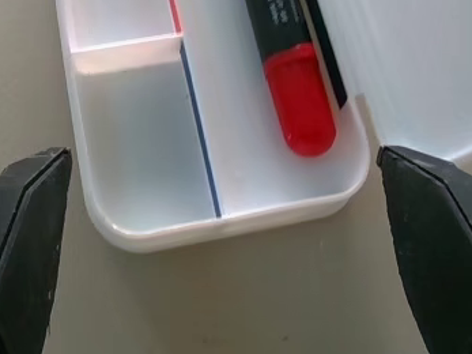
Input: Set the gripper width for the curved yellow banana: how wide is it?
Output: I can't find the curved yellow banana in this picture.
Input: Does the red cap have a width larger than 3.1 cm? Reply YES or NO.
Output: NO.
